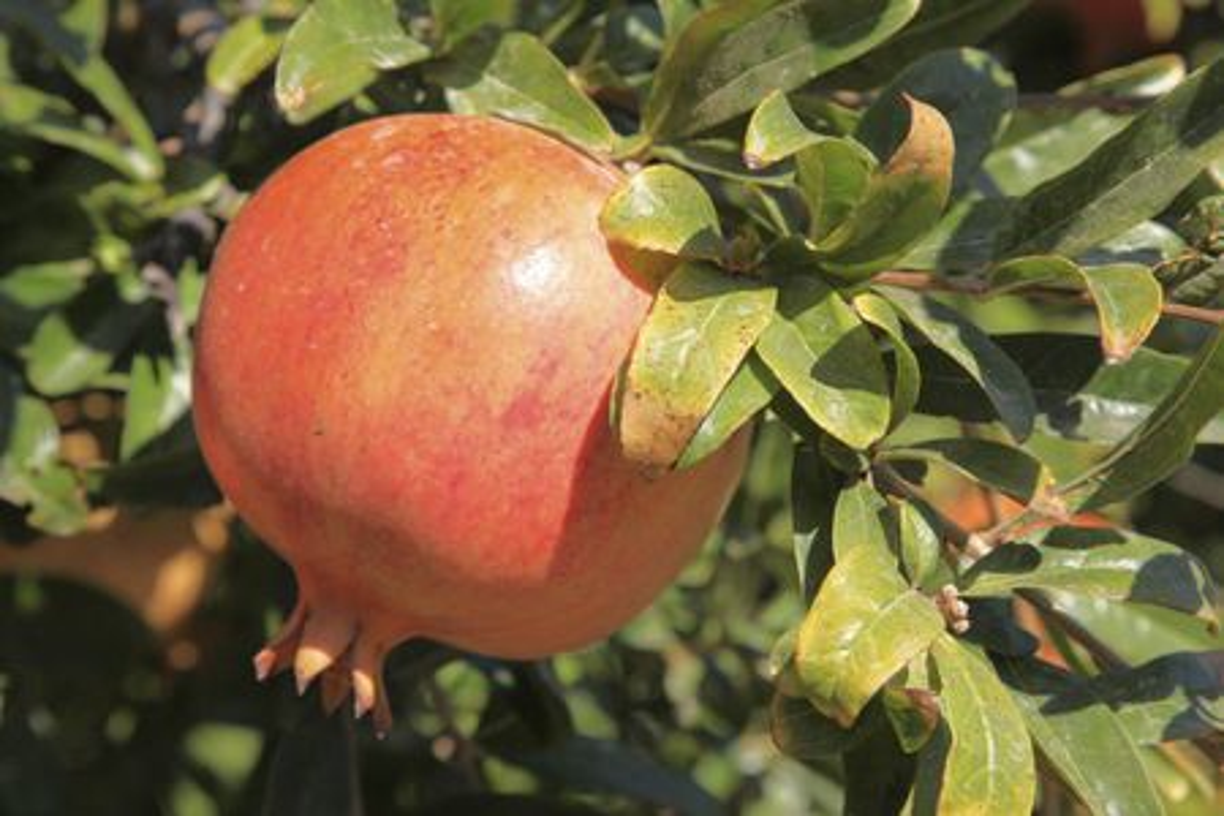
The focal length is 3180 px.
- Width of the sunlit leaf at (686, 357) please.
- Approximately 0.6 inches
- How far should the jaws open to grab the red pomegranate at (436, 403)?
- Approximately 3.5 inches
